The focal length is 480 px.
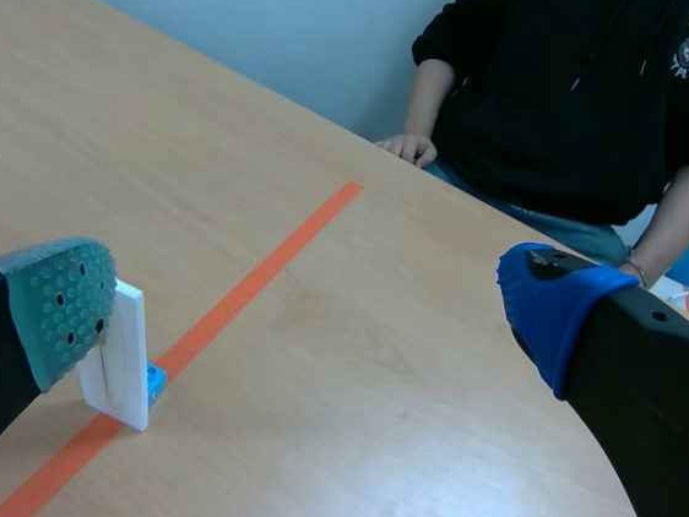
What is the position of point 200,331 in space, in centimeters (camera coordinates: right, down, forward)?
(-11.7, 5.9, 39.5)

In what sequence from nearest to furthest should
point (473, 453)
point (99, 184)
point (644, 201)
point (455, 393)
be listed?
point (473, 453)
point (455, 393)
point (99, 184)
point (644, 201)

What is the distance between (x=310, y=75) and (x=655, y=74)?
685mm

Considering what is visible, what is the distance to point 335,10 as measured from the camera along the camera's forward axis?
977 millimetres

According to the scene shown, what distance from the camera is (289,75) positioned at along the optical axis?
1.08 meters

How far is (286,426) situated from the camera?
35.9 cm

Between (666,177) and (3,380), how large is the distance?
91.9 centimetres

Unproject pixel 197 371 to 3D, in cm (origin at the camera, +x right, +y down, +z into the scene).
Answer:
(-11.2, 8.7, 37.1)

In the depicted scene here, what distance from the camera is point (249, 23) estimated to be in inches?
38.79

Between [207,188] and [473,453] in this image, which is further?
[207,188]

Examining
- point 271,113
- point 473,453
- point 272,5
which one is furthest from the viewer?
point 272,5

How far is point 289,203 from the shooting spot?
525 millimetres

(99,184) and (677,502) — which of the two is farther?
(99,184)

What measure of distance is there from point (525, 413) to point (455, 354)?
0.08 meters

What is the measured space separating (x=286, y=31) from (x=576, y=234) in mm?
711

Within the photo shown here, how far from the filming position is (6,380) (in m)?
0.09

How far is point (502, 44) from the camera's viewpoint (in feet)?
2.49

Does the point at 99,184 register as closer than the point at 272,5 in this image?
Yes

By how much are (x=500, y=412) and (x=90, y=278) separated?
385mm

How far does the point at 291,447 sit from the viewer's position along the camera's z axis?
0.35 metres

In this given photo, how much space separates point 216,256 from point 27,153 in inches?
8.99

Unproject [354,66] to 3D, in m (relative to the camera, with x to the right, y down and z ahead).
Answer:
(0.023, -0.430, 1.063)

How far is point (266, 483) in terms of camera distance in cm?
33.0
